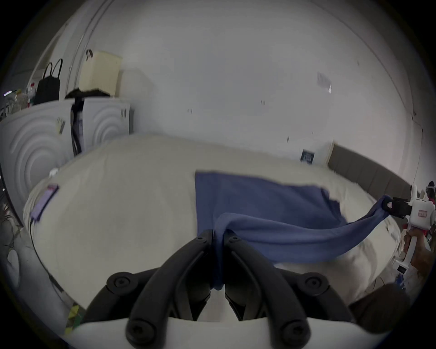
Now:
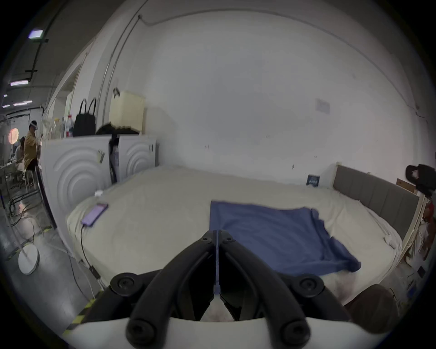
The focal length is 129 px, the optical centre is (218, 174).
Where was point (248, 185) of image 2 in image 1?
[240, 154]
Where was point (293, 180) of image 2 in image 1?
[287, 154]
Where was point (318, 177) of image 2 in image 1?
[312, 154]
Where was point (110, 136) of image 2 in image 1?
[72, 100]
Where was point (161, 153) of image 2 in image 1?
[136, 119]
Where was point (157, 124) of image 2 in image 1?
[133, 87]
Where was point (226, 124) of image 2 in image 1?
[214, 84]
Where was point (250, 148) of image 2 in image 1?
[241, 114]
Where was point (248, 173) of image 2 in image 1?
[237, 142]
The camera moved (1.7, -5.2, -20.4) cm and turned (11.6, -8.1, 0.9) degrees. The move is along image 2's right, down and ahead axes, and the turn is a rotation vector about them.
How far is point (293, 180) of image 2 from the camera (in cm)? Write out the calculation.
Same point in image 1: (287, 154)
Lens distortion: too large to triangulate
Estimated depth ≈ 133.5 cm
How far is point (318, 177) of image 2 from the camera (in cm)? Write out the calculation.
Same point in image 1: (312, 154)
Lens distortion: too large to triangulate
Estimated depth ≈ 126.7 cm
